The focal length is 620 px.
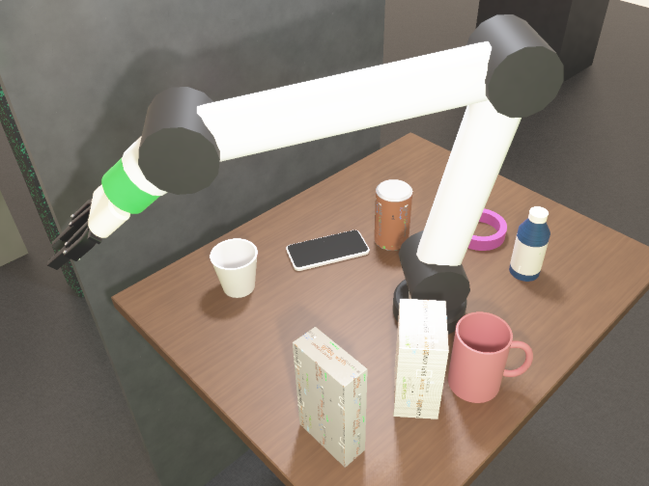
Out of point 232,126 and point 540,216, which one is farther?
point 540,216

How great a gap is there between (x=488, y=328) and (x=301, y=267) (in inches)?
14.45

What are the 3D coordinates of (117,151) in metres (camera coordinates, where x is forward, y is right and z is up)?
(1.088, -0.360, 0.159)

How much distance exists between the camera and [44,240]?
8.756 ft

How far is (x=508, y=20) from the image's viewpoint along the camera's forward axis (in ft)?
2.476

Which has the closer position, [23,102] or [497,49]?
[497,49]

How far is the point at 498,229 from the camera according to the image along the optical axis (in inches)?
46.60

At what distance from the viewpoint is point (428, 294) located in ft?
3.083

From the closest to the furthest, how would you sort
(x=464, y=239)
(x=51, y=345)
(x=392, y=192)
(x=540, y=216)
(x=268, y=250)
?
(x=464, y=239) < (x=540, y=216) < (x=392, y=192) < (x=268, y=250) < (x=51, y=345)

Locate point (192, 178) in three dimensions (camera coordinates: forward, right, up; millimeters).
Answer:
(736, -155, 76)

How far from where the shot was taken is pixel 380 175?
1.350 metres

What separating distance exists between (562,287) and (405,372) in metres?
0.413

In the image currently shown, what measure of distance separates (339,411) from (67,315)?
185.3cm

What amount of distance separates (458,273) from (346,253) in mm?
280

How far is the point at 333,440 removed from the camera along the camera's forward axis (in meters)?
0.812

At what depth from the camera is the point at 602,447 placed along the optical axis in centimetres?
184.5

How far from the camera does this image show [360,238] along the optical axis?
1177 mm
